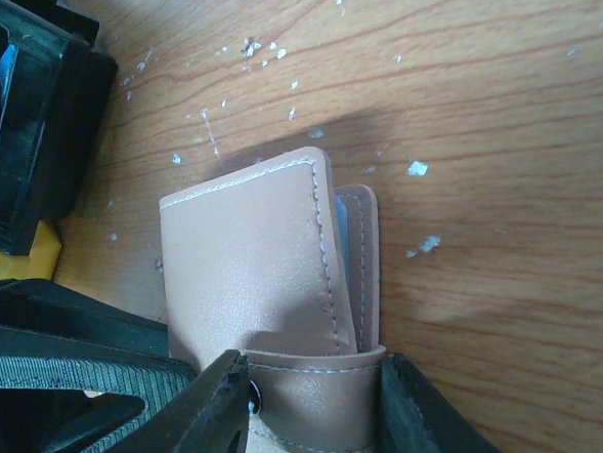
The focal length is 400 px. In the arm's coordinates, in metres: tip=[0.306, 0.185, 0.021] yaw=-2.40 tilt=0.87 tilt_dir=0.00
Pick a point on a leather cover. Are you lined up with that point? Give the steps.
Leather cover: pixel (256, 279)
Spot straight below the gripper: (318, 368)
Offset right in the image: about -0.018 m
Offset up in the image: about 0.020 m
Image right, in the arm's axes = (cos(yaw), sin(yaw)) = (cos(-2.40), sin(-2.40)) = (-0.737, -0.675)
Image up, in the arm's axes = (-sin(yaw), cos(yaw)) = (0.675, -0.737)
Move = offset right * image right + offset up * image up = -0.018 * (-0.737, -0.675) + 0.020 * (0.675, -0.737) = (0.027, -0.003) m
Goal = tip + move = (0.306, 0.185) + (0.027, -0.003) = (0.333, 0.182) m
Distance to move = sqrt(0.027^2 + (-0.003)^2) = 0.027 m
Lined up (within 0.02 m)? 0.027 >= 0.02, so no
